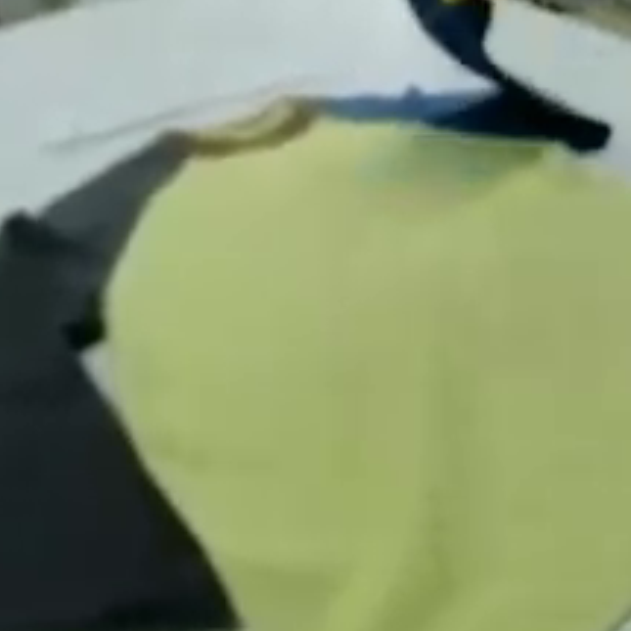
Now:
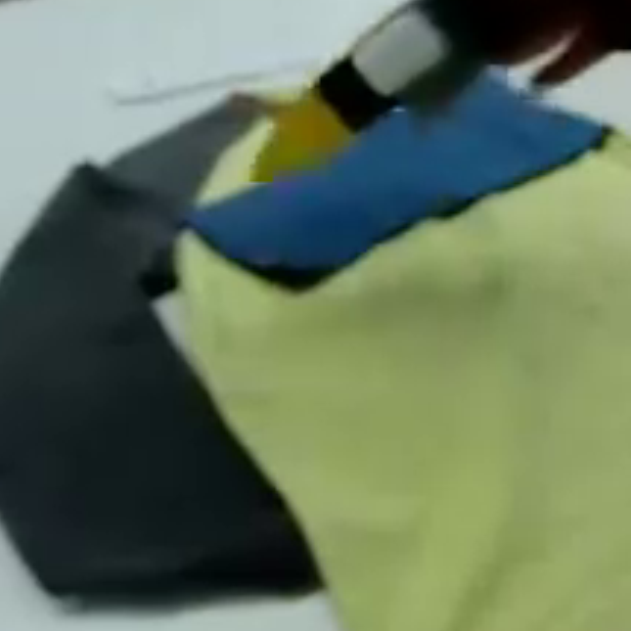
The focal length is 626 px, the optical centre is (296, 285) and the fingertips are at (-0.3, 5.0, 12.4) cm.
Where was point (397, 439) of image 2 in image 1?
[315, 478]
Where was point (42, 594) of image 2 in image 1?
out of view
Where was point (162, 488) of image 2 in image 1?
[89, 538]
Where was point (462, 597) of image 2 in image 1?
[377, 630]
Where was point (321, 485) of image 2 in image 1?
[239, 527]
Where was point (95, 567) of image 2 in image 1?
[30, 616]
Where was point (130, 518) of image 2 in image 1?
[59, 567]
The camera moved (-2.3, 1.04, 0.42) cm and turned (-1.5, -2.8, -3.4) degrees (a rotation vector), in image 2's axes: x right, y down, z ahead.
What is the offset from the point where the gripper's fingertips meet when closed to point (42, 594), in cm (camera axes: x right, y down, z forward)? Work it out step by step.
In image 1: out of view, so can't triangulate
Depth ~ 17.2 cm
Right of the camera ~ -8.2 cm
Down from the camera ~ 10.0 cm
Offset = (right, down, depth) - fingertips = (-8.2, 10.0, 17.2) - (-0.3, 5.0, 12.4) = (-7.9, 5.0, 4.8) cm
Would the fingertips close on that exact spot? no
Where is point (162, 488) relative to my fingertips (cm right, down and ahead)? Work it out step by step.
In image 1: (89, 538)
Lens distortion: too large to triangulate
Depth ~ 19.9 cm
Right of the camera ~ -4.5 cm
Down from the camera ~ 6.8 cm
Offset = (right, down, depth) - fingertips = (-4.5, 6.8, 19.9) - (-0.3, 5.0, 12.4) = (-4.2, 1.8, 7.5) cm
Would the fingertips close on that exact spot? no
